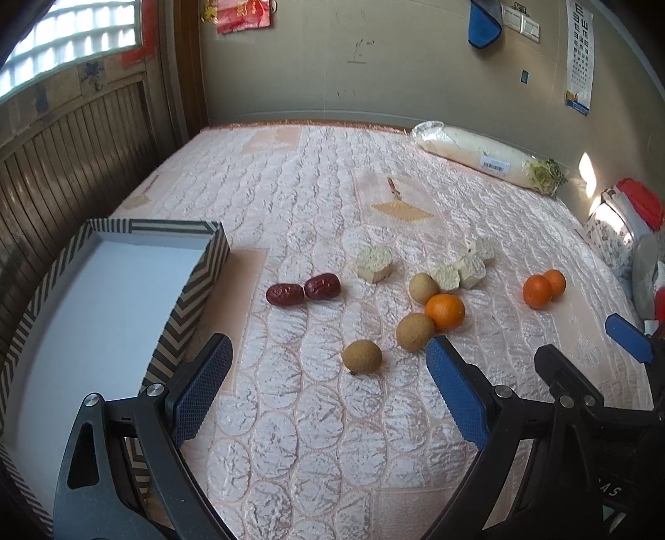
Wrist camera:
Prompt: i need the depth for pixel (323, 369)
[inches] Reply in plain English.
Response: Around 6 inches.

Prompt: i need the depth for the wrapped white radish at pixel (482, 157)
[inches] Reply in plain English.
Response: Around 14 inches.

Prompt: i need the depth for pixel (454, 467)
[inches] Reply in plain English.
Response: Around 4 inches.

Prompt: i need the depth for pixel (407, 402)
[inches] Reply in plain English.
Response: Around 6 inches.

Prompt: i need the depth for pixel (195, 336)
[inches] Reply in plain English.
Response: Around 7 inches.

Prompt: i need the depth for pixel (134, 160)
[inches] Reply in plain English.
Response: Around 17 inches.

Prompt: Of pixel (429, 151) and pixel (221, 283), which has the smaller depth? Reply in plain English.
Response: Pixel (221, 283) is closest.

Prompt: Please give distance of pixel (195, 336) from the wrapped white radish at pixel (482, 157). [inches] Reply in plain English.
Response: About 20 inches.

